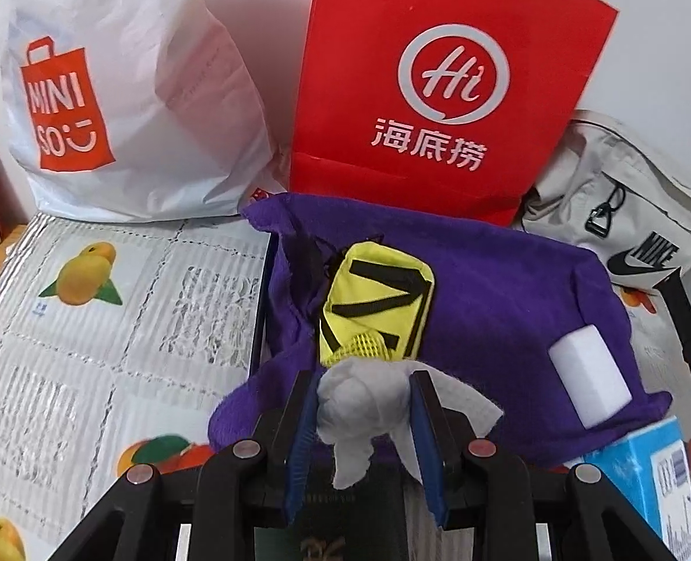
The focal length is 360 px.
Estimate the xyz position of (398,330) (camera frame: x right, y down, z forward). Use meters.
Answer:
(0.036, 0.034, 0.240)

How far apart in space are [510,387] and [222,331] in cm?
22.0

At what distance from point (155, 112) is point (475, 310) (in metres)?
0.284

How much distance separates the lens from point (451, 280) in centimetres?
30.6

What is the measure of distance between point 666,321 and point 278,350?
0.528m

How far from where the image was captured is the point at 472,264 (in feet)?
1.055

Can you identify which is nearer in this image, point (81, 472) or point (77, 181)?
point (81, 472)

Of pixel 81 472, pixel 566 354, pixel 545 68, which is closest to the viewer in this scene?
pixel 81 472

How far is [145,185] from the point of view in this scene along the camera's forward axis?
0.233 meters

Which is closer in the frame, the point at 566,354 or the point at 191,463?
the point at 191,463

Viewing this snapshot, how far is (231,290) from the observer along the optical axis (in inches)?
10.27

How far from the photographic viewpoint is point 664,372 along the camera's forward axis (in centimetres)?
29.9

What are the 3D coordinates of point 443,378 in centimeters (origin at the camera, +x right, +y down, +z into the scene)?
(3.6, 3.6, 12.6)

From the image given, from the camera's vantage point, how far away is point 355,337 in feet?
0.730

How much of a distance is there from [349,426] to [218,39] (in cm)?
24.3

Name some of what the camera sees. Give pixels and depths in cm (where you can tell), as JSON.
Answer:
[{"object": "red paper bag", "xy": [444, 67], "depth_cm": 22.4}, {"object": "small white plush toy", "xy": [360, 407], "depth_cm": 10.6}, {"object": "purple cloth", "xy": [485, 288], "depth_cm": 30.9}, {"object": "white foam block", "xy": [590, 378], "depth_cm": 23.2}, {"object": "fruit-print tablecloth", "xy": [77, 329], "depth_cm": 21.1}, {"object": "blue box", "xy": [654, 486]}]

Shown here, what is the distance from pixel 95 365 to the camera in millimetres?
199

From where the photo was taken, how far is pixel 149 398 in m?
0.197
